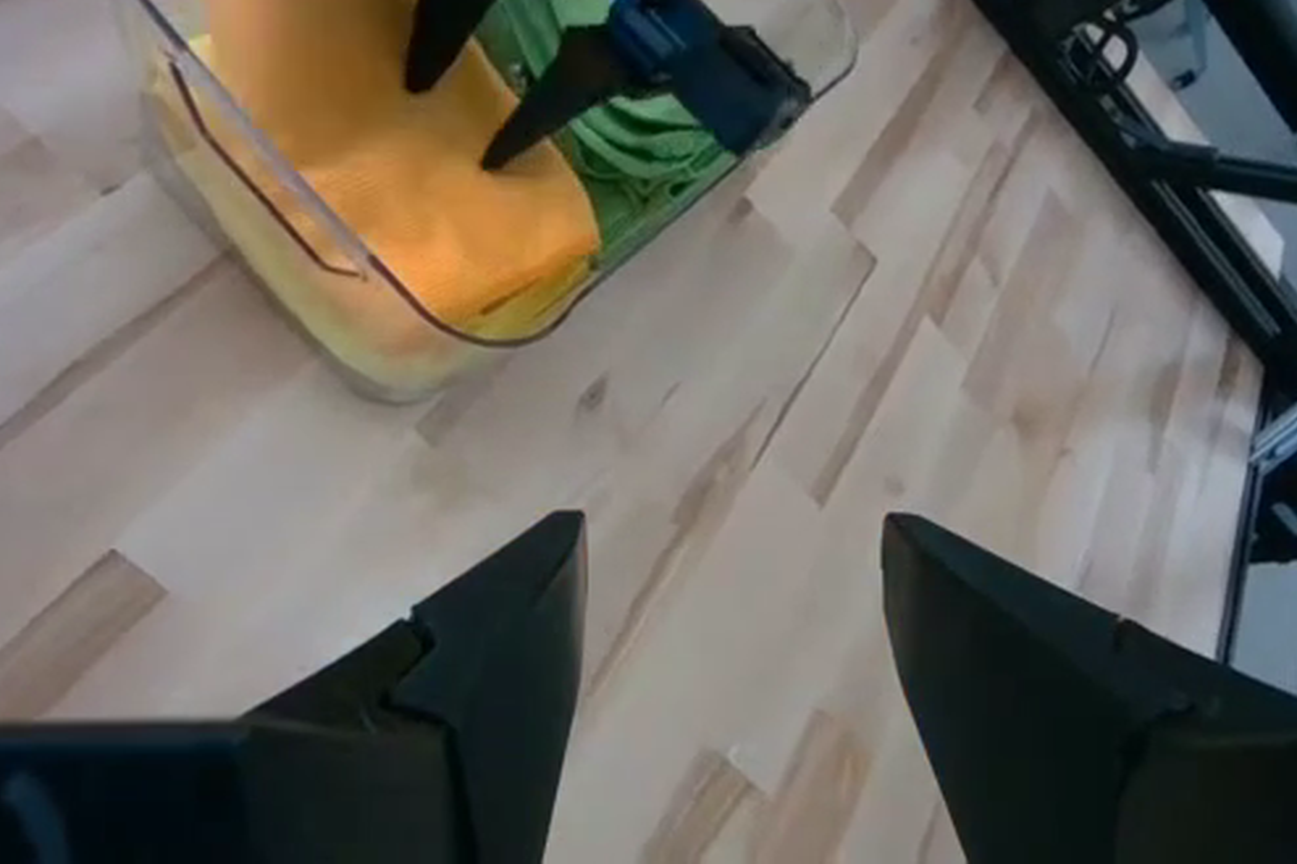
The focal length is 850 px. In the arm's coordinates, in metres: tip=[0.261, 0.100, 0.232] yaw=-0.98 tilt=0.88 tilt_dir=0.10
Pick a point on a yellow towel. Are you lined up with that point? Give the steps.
Yellow towel: pixel (479, 235)
Where the gripper would land, going straight down: (355, 680)
Gap right in the image ≈ 0.009 m
Gap up in the image ≈ 0.144 m
Image right, in the arm's axes = (cos(yaw), sin(yaw)) = (cos(-0.98), sin(-0.98)) = (0.557, -0.830)
Image up, in the arm's axes = (-sin(yaw), cos(yaw)) = (0.830, 0.557)
Move = gap right * image right + gap up * image up = 0.009 * (0.557, -0.830) + 0.144 * (0.830, 0.557) = (0.125, 0.073) m
New position = tip + move = (0.261, 0.100) + (0.125, 0.073) = (0.386, 0.173) m
Distance to move = sqrt(0.125^2 + 0.073^2) = 0.145 m
Lined up (within 0.02 m)? 0.145 >= 0.02, so no
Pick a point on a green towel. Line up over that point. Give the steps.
Green towel: pixel (647, 158)
Where the gripper would land, going straight down: (355, 680)
Gap right in the image ≈ 0.070 m
Gap up in the image ≈ 0.194 m
Image right, in the arm's axes = (cos(yaw), sin(yaw)) = (cos(-0.98), sin(-0.98)) = (0.557, -0.830)
Image up, in the arm's axes = (-sin(yaw), cos(yaw)) = (0.830, 0.557)
Move = gap right * image right + gap up * image up = 0.070 * (0.557, -0.830) + 0.194 * (0.830, 0.557) = (0.200, 0.050) m
New position = tip + move = (0.261, 0.100) + (0.200, 0.050) = (0.461, 0.150) m
Distance to move = sqrt(0.200^2 + 0.050^2) = 0.206 m
Lined up before the move (within 0.02 m)? 0.206 >= 0.02, so no
